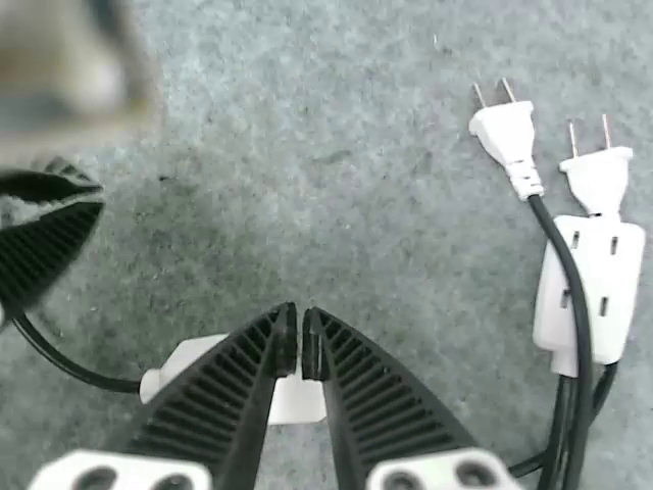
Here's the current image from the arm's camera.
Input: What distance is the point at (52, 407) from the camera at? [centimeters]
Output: 15.6 centimeters
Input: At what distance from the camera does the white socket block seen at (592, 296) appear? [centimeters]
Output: 16.3 centimeters
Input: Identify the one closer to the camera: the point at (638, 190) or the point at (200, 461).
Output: The point at (200, 461)
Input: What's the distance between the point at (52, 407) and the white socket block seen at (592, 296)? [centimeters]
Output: 18.9 centimeters
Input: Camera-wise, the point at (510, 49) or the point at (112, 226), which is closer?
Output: The point at (112, 226)
